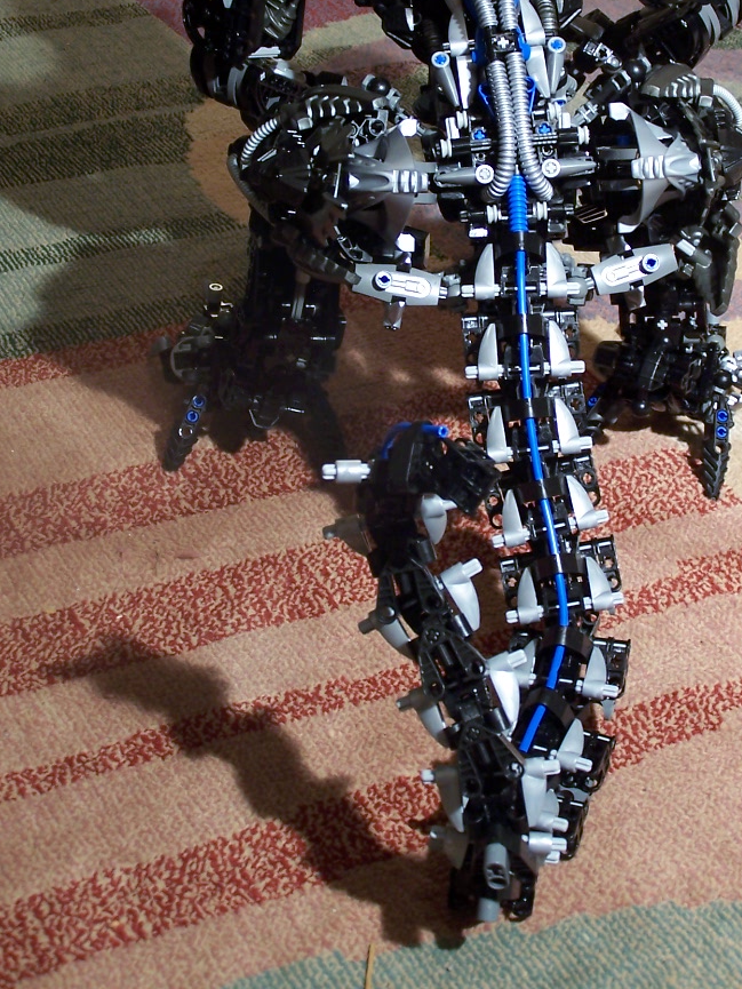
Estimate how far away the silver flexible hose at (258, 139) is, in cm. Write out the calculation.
Edge pixels: (279, 115), (239, 163)
Physical span ≈ 2.6 cm
Span in the image = √((279 - 239)² + (163 - 115)²) = 62 px
Focal length ≈ 2340 px
Depth = focal length × physical span / span in the image = 2340 × 2.6 / 62 = 98.1 cm
